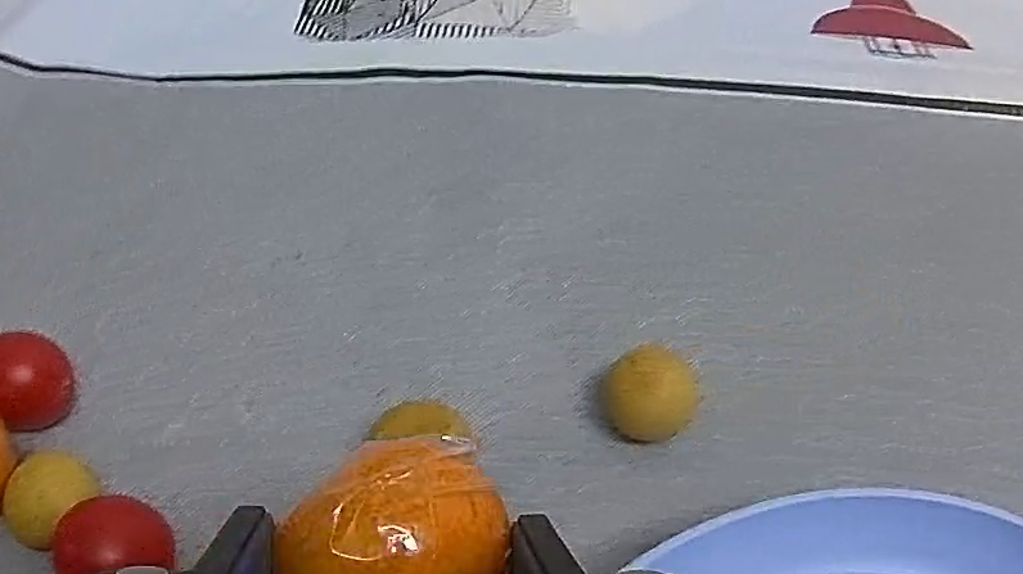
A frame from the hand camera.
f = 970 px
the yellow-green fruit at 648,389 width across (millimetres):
27
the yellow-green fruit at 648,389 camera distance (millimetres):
258
